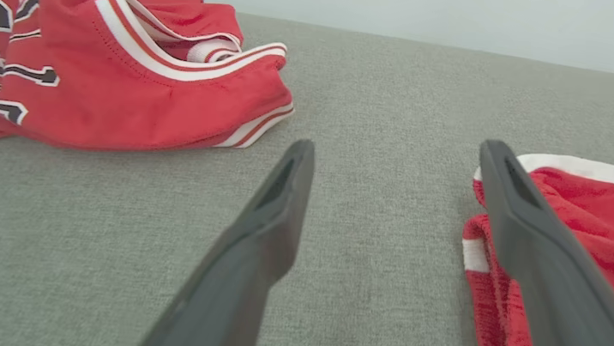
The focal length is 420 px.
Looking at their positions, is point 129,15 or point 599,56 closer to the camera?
point 129,15

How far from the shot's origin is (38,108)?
0.248 metres

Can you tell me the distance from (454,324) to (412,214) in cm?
6.4

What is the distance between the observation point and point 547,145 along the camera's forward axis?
0.961 ft

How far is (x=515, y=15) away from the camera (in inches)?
22.16

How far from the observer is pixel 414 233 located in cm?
23.5

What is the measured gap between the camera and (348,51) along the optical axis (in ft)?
1.272

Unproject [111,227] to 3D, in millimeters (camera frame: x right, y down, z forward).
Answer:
(-95, 25, 234)

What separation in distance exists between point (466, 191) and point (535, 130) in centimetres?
10.5

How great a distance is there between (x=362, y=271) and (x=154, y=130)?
0.137 m

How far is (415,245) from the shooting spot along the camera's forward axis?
23.0 cm

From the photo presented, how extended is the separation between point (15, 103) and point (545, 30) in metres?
0.635

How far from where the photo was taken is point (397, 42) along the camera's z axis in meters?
0.426

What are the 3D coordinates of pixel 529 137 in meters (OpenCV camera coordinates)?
(0.169, -0.025, 0.298)

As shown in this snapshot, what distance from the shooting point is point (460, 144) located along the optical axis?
0.944 ft

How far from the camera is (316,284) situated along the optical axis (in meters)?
0.216

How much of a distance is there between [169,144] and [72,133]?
0.157 ft

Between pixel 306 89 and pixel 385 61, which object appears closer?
pixel 306 89

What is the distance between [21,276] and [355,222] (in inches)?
6.06

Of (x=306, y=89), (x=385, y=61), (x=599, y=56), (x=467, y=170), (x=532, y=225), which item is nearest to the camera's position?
(x=532, y=225)

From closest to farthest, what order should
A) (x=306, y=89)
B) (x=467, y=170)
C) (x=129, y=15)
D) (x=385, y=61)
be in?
(x=129, y=15), (x=467, y=170), (x=306, y=89), (x=385, y=61)

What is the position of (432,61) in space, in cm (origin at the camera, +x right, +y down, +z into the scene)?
(12.1, -10.8, 38.9)

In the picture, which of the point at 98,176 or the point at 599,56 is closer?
the point at 98,176
